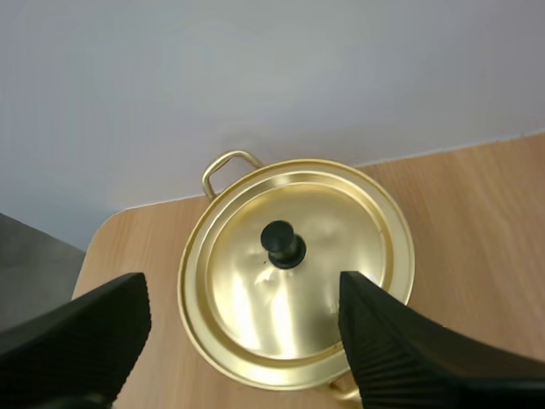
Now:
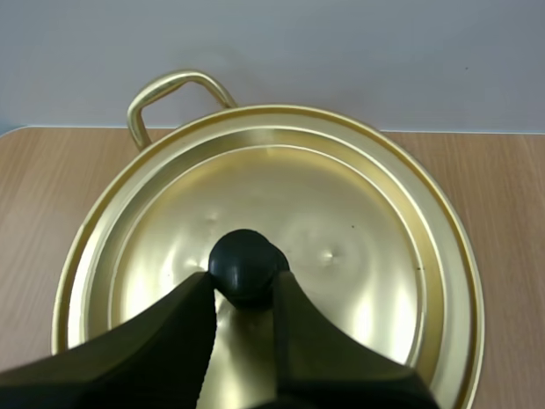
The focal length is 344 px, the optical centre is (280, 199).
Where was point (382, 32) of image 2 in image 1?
[338, 109]
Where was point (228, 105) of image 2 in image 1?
[259, 167]
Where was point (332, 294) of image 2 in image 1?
[331, 253]
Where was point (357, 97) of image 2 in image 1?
[337, 146]
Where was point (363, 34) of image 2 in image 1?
[327, 112]
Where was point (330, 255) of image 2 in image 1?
[327, 233]
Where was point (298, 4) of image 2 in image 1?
[287, 104]
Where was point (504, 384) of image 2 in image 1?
[468, 310]
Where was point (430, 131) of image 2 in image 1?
[394, 159]
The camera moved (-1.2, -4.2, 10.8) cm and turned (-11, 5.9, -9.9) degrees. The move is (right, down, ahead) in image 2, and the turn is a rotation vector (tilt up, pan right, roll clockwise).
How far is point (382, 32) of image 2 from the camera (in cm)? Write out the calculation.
Match in image 1: (338, 109)
Lens distortion: small
With the camera's turn undone = (338, 109) rotated by (11, -5.9, 9.9) degrees = (326, 45)
Parallax in x = 326 - 382 = -56 px
Pixels from centre = 326 - 280 = 46 px
Depth = (focal length * move right - pixels from centre * move ahead) / parallax = (344 * (-1.2) - 46 * 10.8) / (-56) = (-412.8 - 496.8) / (-56) = -909.6 / (-56) = 16.2 cm
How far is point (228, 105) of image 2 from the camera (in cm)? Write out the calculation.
Match in image 1: (259, 167)
Lens distortion: small
With the camera's turn undone = (259, 167) rotated by (11, -5.9, 9.9) degrees = (234, 91)
Parallax in y = 91 - 105 = -14 px
Pixels from centre = 91 - 199 = -108 px
Depth = (focal length * move down - pixels from centre * move ahead) / parallax = (344 * (-4.2) - (-108) * 10.8) / (-14) = (-1444.8 - (-1166.4)) / (-14) = -278.4 / (-14) = 19.9 cm
